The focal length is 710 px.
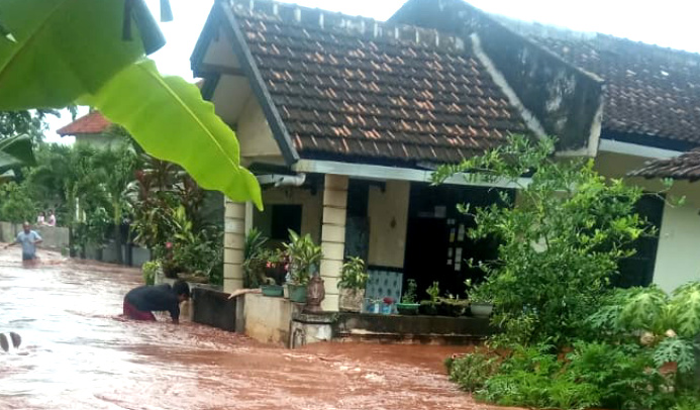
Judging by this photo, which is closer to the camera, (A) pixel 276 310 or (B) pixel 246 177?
(B) pixel 246 177

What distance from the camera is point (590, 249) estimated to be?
778 centimetres

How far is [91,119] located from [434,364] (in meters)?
31.2

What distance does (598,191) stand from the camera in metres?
7.23

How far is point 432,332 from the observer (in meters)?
10.0

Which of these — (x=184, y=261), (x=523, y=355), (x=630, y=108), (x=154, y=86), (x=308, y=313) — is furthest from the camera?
(x=184, y=261)

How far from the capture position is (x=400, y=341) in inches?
386

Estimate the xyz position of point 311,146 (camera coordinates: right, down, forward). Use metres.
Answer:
(-0.48, -0.73, 8.92)

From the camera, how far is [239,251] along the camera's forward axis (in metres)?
11.9

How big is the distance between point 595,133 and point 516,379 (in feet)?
14.1

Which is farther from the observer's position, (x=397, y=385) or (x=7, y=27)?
(x=397, y=385)

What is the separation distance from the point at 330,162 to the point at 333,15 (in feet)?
11.9

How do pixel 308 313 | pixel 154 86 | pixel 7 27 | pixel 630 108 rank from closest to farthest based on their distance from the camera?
pixel 7 27, pixel 154 86, pixel 308 313, pixel 630 108

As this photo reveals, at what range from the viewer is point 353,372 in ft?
26.4

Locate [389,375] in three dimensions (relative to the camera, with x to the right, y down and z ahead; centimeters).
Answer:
(45, 193, 806)

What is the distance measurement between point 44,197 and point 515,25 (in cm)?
2381

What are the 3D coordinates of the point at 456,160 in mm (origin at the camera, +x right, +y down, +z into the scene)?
(1463, -620, 9836)

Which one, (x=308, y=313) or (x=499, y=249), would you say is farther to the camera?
(x=308, y=313)

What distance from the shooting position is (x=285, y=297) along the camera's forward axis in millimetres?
9993

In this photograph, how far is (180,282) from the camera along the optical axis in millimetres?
12042

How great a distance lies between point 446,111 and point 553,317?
163 inches

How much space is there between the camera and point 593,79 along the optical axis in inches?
389

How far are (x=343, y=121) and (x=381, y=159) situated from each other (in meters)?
0.77
